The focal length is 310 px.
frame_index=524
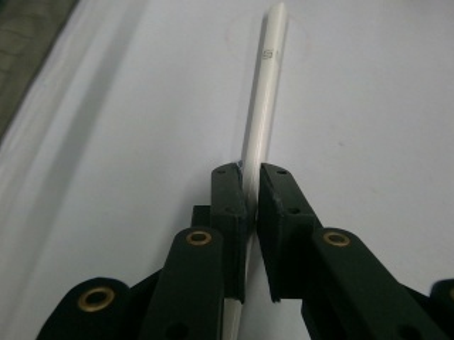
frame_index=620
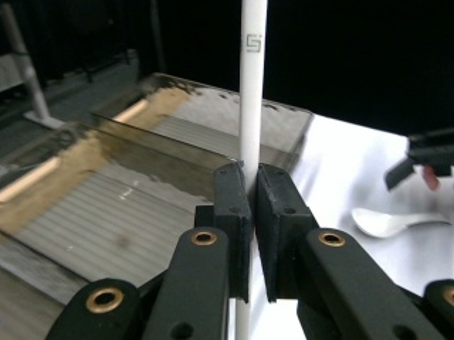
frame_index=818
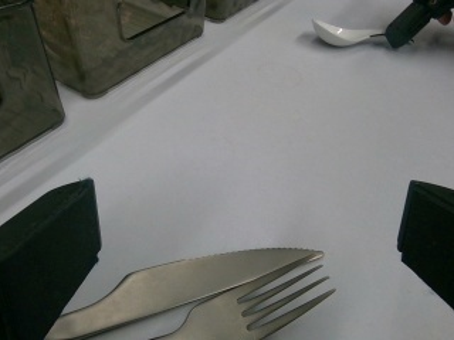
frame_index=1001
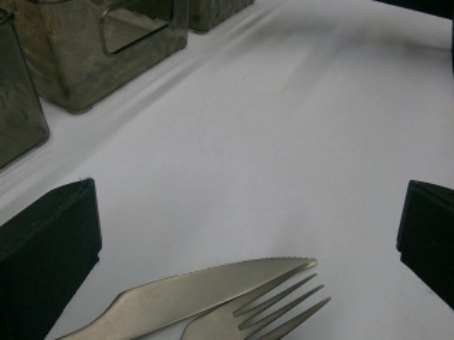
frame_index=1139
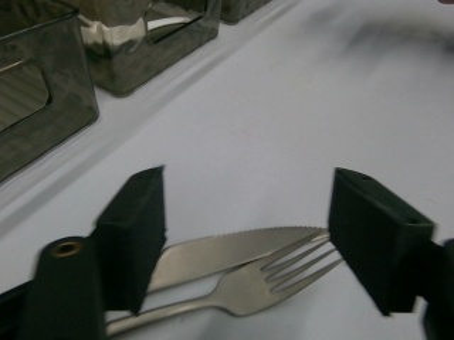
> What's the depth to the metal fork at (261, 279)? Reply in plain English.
159mm, roughly.
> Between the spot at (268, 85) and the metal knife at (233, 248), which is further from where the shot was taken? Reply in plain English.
Probably the spot at (268, 85).
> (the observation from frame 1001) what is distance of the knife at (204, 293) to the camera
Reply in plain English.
The camera is 143mm from the knife at (204, 293).
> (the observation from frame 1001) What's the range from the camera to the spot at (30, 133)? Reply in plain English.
About 183mm from the camera.
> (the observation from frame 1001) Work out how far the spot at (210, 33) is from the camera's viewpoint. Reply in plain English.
Maybe 341mm.
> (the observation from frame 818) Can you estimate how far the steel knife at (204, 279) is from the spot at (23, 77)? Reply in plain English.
About 143mm.
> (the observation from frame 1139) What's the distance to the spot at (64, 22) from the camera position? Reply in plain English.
Its depth is about 167mm.
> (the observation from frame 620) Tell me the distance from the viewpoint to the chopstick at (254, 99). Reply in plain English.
Around 96mm.
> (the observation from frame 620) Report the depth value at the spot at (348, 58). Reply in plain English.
I'd estimate 796mm.
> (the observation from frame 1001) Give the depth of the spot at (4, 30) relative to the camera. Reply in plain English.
The spot at (4, 30) sits about 145mm away.
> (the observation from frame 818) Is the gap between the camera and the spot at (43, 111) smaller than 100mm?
No.
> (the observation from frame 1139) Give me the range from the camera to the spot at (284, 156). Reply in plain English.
About 222mm.
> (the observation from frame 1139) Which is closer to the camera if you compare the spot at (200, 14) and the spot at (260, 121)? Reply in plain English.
The spot at (260, 121) is the nearer one.
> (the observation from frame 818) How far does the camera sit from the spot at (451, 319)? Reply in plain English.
Around 149mm.
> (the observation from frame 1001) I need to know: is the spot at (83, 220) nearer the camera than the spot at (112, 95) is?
Yes.
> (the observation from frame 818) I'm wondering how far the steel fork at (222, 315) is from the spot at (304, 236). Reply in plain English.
My estimate is 62mm.
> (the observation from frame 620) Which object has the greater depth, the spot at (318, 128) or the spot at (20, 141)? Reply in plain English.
The spot at (20, 141), by depth.
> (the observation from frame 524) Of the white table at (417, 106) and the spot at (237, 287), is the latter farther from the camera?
No.
